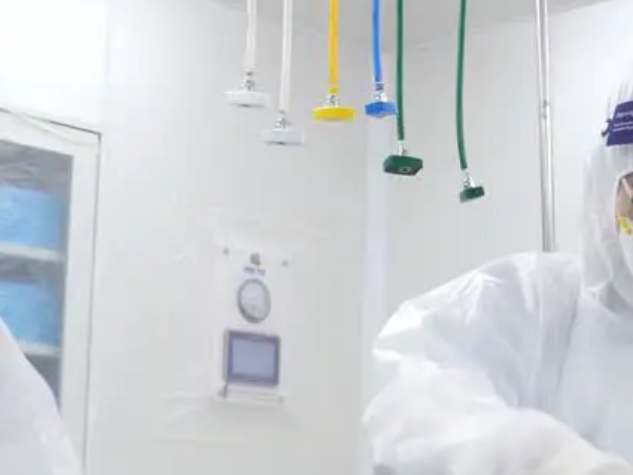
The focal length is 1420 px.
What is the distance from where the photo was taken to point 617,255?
1.48 meters

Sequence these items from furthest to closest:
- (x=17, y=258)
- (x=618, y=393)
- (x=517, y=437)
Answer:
(x=17, y=258), (x=618, y=393), (x=517, y=437)

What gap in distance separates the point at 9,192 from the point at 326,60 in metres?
0.95

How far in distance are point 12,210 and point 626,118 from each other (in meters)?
1.58

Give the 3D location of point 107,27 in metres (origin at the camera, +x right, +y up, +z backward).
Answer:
(-0.43, 0.44, -2.97)

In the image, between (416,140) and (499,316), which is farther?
(416,140)

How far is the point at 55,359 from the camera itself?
2.77 meters

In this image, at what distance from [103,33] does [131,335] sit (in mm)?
631

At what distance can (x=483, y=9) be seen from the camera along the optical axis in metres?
3.27

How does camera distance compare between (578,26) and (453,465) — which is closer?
(453,465)

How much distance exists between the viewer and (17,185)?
2.74 m

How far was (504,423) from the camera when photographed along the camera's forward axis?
47.6 inches

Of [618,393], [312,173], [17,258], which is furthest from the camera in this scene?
[312,173]

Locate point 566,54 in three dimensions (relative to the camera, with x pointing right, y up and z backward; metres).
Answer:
(0.55, 0.40, -3.11)

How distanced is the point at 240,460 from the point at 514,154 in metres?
0.91

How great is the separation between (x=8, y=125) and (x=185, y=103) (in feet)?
1.58

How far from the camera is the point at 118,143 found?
2.95m

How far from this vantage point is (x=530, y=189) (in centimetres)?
310

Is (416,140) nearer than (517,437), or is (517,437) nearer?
(517,437)

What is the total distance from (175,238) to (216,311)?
18 centimetres

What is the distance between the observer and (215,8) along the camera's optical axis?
320 cm

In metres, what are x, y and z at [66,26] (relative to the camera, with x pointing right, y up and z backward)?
(-0.51, 0.43, -2.89)

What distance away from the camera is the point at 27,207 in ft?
9.05
